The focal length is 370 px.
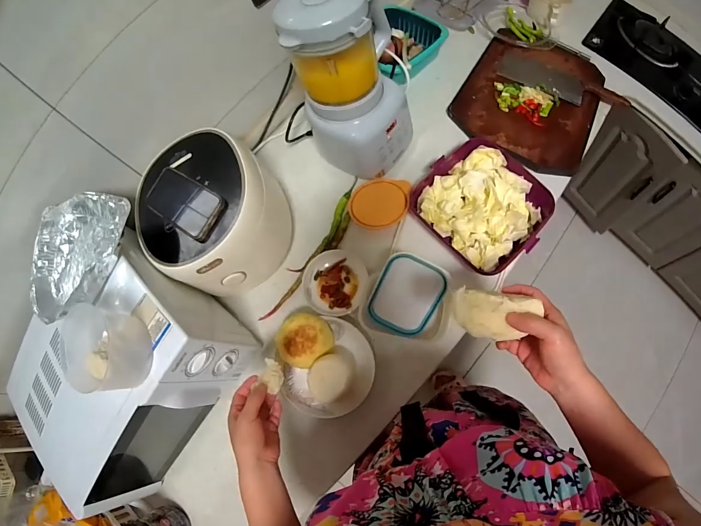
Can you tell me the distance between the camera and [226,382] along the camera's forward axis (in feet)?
2.011

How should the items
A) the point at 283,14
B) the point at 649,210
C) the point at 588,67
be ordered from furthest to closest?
the point at 649,210
the point at 588,67
the point at 283,14

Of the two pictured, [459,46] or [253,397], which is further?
[459,46]

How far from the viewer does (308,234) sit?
701mm

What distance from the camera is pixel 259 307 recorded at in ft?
2.254

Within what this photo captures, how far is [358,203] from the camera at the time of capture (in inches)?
26.86

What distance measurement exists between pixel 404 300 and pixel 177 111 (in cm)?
49.6

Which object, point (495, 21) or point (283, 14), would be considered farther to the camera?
point (495, 21)

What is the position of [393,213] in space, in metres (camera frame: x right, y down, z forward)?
(0.077, -0.089, 0.663)

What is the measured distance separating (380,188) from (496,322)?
0.394 meters

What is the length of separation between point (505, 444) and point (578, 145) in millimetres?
654

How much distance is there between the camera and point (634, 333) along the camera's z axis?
46.52 inches

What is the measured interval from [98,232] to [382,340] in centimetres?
51.3

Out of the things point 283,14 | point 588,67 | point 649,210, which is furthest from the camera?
point 649,210

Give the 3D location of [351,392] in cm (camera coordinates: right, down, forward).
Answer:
(0.1, 21.2, 58.4)

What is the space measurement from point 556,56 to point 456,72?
11.00 inches

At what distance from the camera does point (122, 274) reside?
1.549 feet

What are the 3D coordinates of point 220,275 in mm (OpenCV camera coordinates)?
(-205, 19, 559)

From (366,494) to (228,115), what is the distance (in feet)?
2.180

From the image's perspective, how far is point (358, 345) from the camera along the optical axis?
0.616 metres

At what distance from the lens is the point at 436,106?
0.733 m

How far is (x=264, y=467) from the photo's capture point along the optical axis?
1.198 ft

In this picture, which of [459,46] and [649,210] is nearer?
[459,46]
